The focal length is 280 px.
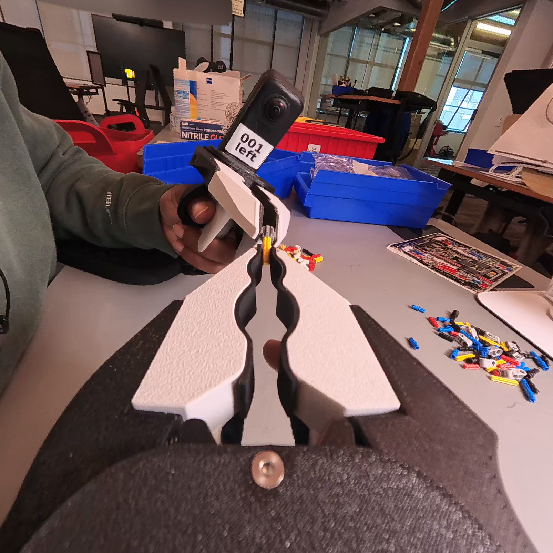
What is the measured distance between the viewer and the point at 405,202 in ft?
1.908

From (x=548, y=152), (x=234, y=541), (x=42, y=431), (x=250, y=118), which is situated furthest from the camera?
(x=548, y=152)

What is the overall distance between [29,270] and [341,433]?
296mm

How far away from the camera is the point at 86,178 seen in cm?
32.7

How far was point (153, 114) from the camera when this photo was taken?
4.869 metres

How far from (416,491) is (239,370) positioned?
0.139 ft

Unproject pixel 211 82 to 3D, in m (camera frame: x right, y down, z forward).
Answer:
(-0.257, -0.771, 1.087)

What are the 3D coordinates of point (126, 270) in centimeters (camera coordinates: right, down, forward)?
(-17.5, -0.7, 31.8)

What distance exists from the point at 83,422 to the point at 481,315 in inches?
17.31

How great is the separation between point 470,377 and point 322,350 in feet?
0.907

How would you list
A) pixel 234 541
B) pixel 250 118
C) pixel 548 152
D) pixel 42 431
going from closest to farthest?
pixel 234 541
pixel 42 431
pixel 250 118
pixel 548 152

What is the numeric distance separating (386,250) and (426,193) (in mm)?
174

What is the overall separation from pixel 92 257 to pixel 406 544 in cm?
38.2

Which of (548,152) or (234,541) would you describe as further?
(548,152)

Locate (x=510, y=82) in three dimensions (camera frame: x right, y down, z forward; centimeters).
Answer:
(129.8, -108.3, 157.2)

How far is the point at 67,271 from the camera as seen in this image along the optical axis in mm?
329

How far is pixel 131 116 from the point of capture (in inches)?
43.40

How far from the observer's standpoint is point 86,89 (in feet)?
14.156

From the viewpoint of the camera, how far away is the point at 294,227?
542mm

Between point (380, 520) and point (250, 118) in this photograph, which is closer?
point (380, 520)

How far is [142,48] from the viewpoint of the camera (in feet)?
13.989

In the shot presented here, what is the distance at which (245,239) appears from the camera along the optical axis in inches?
8.81
